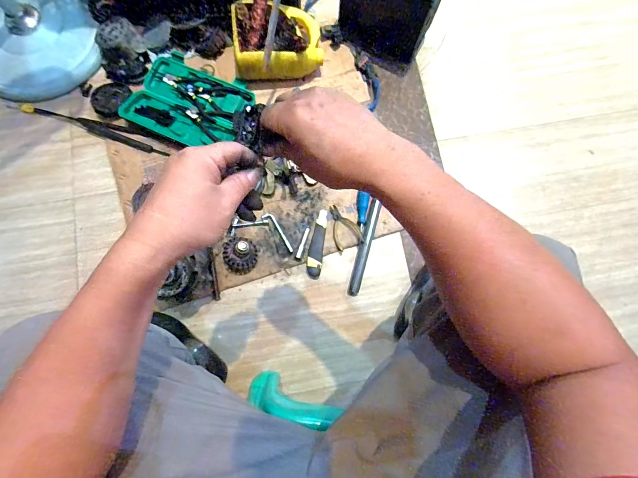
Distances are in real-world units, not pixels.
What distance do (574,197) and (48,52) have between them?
1451 millimetres

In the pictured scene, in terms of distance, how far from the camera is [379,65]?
893mm

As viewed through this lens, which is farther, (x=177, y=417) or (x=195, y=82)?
(x=195, y=82)

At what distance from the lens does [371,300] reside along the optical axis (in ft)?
2.624

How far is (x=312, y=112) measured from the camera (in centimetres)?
25.4

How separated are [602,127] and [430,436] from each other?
3.105 ft

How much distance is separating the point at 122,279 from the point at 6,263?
0.845 metres

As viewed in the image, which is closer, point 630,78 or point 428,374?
point 428,374

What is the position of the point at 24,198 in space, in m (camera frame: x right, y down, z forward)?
(-0.762, -0.106, 0.844)

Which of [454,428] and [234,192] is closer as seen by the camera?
[234,192]

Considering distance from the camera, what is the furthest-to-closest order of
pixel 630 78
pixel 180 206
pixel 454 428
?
pixel 630 78 → pixel 454 428 → pixel 180 206

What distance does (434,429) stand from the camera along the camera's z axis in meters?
0.357

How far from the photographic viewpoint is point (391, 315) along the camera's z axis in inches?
31.18

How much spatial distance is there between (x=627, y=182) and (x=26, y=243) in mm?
1534

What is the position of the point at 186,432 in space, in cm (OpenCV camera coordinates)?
(-14.3, 20.9, 35.2)

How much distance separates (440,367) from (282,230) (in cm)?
53.7

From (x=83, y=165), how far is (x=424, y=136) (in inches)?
35.42

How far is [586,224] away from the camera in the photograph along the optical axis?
836 mm

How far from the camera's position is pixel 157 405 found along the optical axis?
33.8 centimetres

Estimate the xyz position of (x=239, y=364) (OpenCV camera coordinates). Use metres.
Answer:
(-0.190, 0.302, 0.781)

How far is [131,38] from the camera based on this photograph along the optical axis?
0.883 metres

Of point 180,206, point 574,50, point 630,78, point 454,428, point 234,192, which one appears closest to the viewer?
point 180,206

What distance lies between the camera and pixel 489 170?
85.7 centimetres
